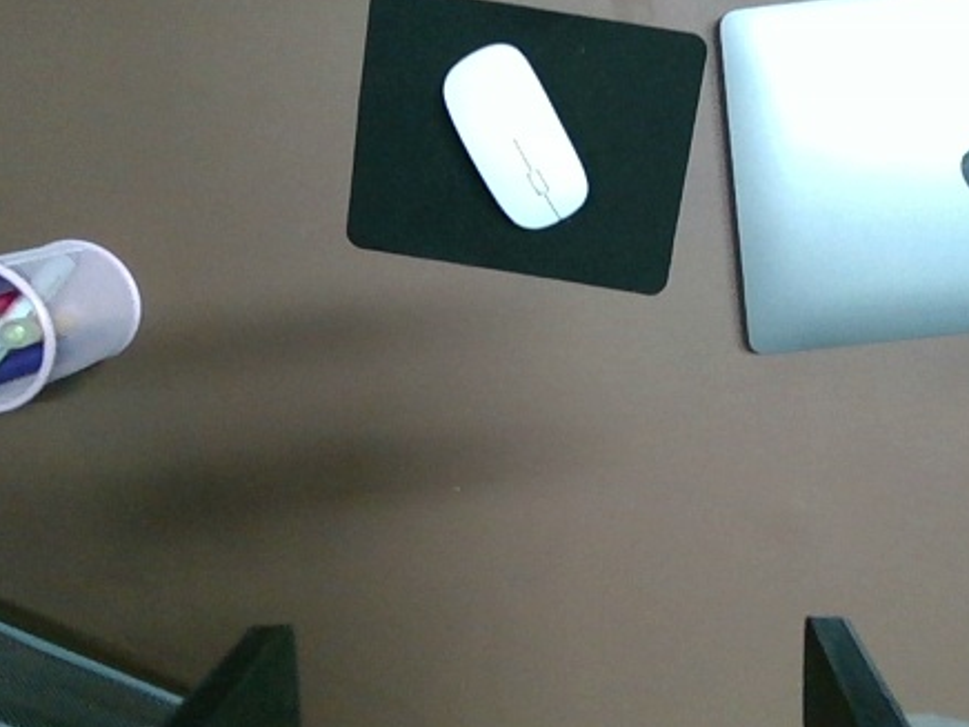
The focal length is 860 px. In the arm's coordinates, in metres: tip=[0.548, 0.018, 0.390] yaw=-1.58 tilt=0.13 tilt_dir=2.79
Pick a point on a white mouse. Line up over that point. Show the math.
White mouse: at (496, 98)
Spot straight below the gripper: (620, 281)
Error right in the image ≈ -0.071 m
Error up in the image ≈ 0.114 m
Image right, in the arm's axes = (cos(yaw), sin(yaw)) = (cos(-1.58), sin(-1.58)) = (-0.009, -1.000)
Image up, in the arm's axes = (-sin(yaw), cos(yaw)) = (1.000, -0.009)
Move = error right × image right + error up × image up = -0.071 × (-0.009, -1.000) + 0.114 × (1.000, -0.009) = (0.115, 0.070) m
Goal = tip + move = (0.548, 0.018) + (0.115, 0.070) = (0.663, 0.088) m
Distance to move = √(0.115² + 0.070²) = 0.135 m
Already lined up (within 0.02 m)? 0.135 ≥ 0.02, so no
